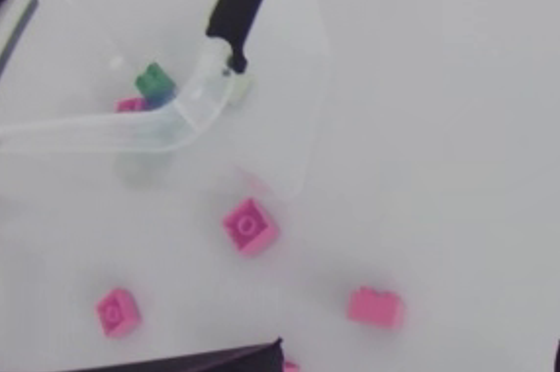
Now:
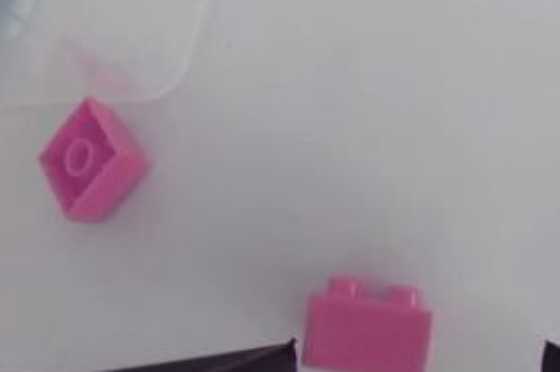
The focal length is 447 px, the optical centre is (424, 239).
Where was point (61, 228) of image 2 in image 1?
[232, 260]
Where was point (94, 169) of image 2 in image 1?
[256, 232]
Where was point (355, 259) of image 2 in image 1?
[377, 283]
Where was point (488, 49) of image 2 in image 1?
[446, 187]
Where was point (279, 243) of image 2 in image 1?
[344, 274]
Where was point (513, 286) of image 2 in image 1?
[448, 300]
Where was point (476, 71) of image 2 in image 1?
[439, 199]
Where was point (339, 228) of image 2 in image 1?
[371, 269]
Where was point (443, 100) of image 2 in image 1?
[422, 213]
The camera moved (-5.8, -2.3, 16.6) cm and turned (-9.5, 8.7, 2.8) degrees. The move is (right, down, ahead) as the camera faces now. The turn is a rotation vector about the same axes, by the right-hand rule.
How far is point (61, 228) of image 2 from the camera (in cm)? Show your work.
In image 1: (232, 260)
Lens distortion: too large to triangulate
Estimated depth ~ 13.3 cm
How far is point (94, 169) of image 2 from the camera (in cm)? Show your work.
In image 1: (256, 232)
Lens distortion: too large to triangulate
Estimated depth ~ 11.8 cm
